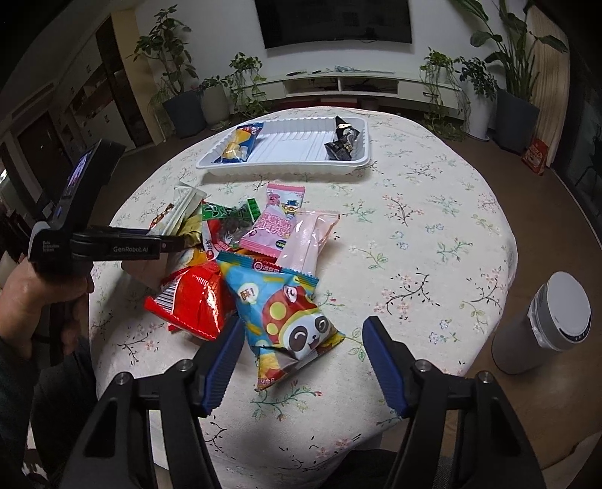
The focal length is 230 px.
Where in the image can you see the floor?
[564, 210]

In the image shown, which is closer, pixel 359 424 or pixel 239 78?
pixel 359 424

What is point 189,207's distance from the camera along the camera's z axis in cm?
24.7

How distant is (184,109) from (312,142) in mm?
2380

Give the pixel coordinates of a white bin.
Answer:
[545, 323]

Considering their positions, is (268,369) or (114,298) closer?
(268,369)

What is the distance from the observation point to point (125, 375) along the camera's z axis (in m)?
0.060

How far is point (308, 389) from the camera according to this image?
15.2 centimetres

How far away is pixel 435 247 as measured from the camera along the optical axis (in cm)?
21.5

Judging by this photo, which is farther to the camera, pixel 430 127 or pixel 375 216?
pixel 430 127

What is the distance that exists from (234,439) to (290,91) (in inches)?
92.72

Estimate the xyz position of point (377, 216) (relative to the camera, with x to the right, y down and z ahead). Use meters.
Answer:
(0.089, -0.052, 0.254)

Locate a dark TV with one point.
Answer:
(333, 22)

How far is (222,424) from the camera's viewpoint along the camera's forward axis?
0.139 meters

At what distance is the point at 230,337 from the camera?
0.093 m

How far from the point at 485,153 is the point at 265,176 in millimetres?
1927

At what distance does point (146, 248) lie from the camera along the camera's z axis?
6.93 inches

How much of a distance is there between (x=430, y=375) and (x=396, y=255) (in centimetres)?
16.7

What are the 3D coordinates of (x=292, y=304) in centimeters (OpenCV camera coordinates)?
(-0.5, 2.6, 14.0)

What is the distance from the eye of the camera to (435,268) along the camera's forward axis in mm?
200
